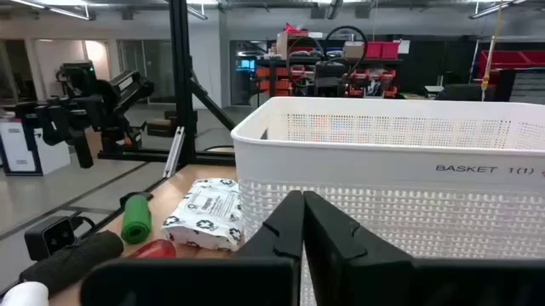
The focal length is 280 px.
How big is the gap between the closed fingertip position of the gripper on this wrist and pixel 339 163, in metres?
0.053

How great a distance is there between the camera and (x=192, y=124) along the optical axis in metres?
0.758

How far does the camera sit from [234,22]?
4.387 metres

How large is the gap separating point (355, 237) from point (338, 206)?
10.1 cm

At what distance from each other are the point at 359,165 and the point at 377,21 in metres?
4.316

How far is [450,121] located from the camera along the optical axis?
0.406 m

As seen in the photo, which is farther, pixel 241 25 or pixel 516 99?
pixel 241 25

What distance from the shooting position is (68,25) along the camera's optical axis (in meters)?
4.237

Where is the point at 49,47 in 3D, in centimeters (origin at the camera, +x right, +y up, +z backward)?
(-341.8, 163.4, -416.6)

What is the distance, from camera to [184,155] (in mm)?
752

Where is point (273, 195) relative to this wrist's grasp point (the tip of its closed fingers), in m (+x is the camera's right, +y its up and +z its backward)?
(-0.011, -0.006, -0.056)

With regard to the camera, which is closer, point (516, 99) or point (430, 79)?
point (516, 99)

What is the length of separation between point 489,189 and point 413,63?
3.961 m

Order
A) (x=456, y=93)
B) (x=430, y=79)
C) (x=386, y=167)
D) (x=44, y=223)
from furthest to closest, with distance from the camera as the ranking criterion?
(x=430, y=79)
(x=456, y=93)
(x=44, y=223)
(x=386, y=167)

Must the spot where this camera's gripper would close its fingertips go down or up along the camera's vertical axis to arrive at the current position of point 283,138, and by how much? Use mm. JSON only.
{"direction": "up", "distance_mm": 42}

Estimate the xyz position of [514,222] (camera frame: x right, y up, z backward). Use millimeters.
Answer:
(143, -41, -162)

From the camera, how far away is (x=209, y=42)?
4.491 meters

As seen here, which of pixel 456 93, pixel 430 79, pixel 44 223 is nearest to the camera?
pixel 44 223

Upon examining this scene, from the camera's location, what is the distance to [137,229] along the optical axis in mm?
413

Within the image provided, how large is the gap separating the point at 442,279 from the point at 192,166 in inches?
29.88

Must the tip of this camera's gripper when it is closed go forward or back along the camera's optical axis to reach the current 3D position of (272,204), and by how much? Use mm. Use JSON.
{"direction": "forward", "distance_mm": 58}

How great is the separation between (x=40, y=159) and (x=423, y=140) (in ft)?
11.332

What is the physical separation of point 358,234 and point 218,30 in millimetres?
4884

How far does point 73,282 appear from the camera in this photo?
13.06 inches

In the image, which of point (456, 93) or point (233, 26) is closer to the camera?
point (456, 93)

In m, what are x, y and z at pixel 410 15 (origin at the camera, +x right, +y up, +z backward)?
(1.854, 1.878, -3.704)

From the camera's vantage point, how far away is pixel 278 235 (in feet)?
0.221
